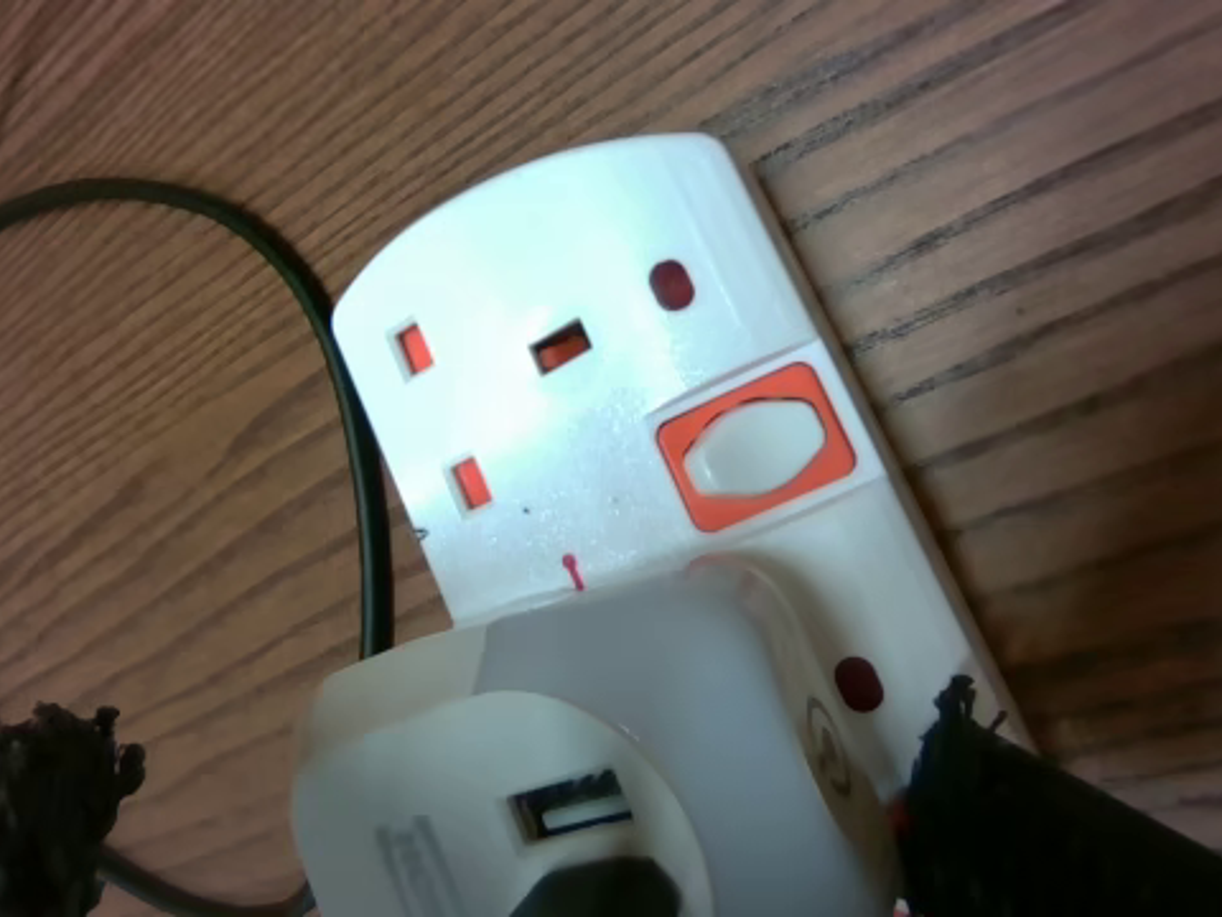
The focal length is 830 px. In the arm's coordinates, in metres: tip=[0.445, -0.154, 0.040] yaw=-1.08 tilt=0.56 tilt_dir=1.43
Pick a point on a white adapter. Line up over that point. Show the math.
White adapter: pixel (665, 704)
Where the gripper would land: (517, 758)
Offset right in the image ≈ 0.020 m
Offset up in the image ≈ 0.013 m
Image right, in the arm's axes = (cos(yaw), sin(yaw)) = (cos(-1.08), sin(-1.08)) = (0.471, -0.882)
Image up, in the arm's axes = (-sin(yaw), cos(yaw)) = (0.882, 0.471)
Move = offset right * image right + offset up * image up = 0.020 * (0.471, -0.882) + 0.013 * (0.882, 0.471) = (0.021, -0.012) m
New position = tip + move = (0.445, -0.154) + (0.021, -0.012) = (0.466, -0.166) m
Distance to move = sqrt(0.021^2 + (-0.012)^2) = 0.024 m
Lined up before the move (within 0.02 m)? 0.024 >= 0.02, so no
